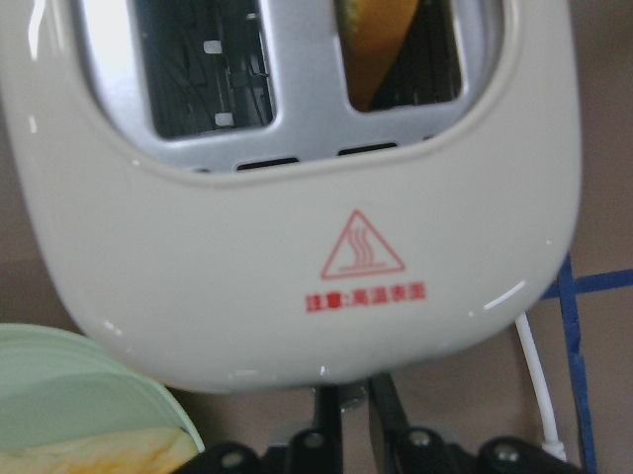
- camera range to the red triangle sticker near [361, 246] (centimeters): 9.7
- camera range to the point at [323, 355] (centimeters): 9.8
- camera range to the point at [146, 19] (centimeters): 10.2
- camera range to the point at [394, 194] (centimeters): 9.8
